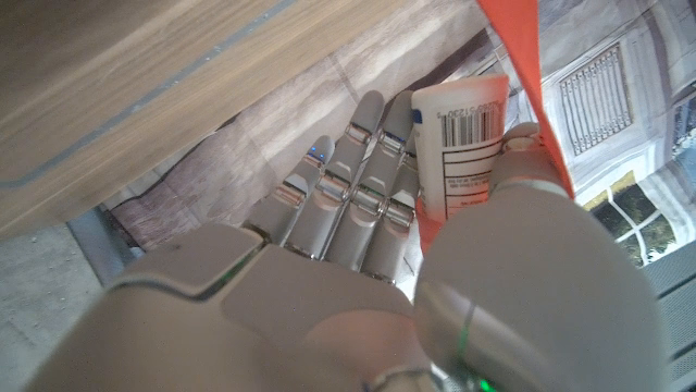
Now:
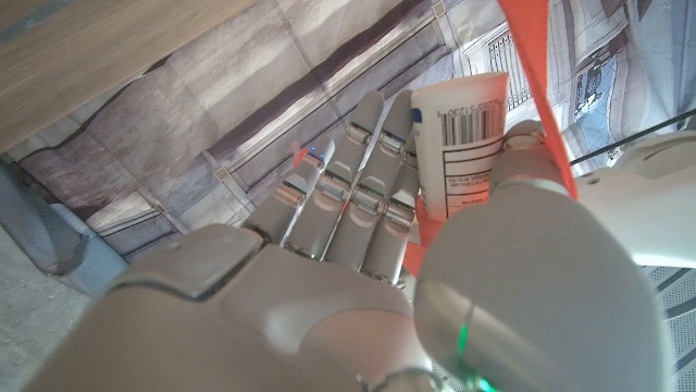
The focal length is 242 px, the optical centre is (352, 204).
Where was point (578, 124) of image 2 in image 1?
[677, 162]
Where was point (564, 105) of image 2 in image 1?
[659, 140]
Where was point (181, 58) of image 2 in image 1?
[248, 115]
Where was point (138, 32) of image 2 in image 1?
[217, 99]
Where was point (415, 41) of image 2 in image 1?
hidden
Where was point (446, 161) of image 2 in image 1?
moved
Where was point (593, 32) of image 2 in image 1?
[692, 59]
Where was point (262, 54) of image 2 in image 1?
[320, 107]
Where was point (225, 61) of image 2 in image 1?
[286, 116]
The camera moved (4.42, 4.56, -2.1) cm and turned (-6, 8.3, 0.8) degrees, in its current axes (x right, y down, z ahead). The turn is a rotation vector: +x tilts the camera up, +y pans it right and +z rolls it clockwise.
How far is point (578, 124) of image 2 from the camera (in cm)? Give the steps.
In image 1: (677, 162)
Lens distortion: small
Corrected for the turn = (677, 162) rotated by (6, -8.3, -0.8) degrees = (599, 140)
Disparity in x = 599 - 578 = 21 px
Pixels from centre = 599 - 352 = 247 px
Depth = (focal length * move right - pixels from centre * move ahead) / disparity = (242 * 4.42 - 247 * (-2.1)) / 21 = (1069.64 - (-518.7)) / 21 = 1588.34 / 21 = 75.6 cm
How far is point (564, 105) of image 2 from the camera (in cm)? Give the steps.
In image 1: (659, 140)
Lens distortion: small, but non-square pixels can throw off triangulation
Depth ≈ 71.0 cm
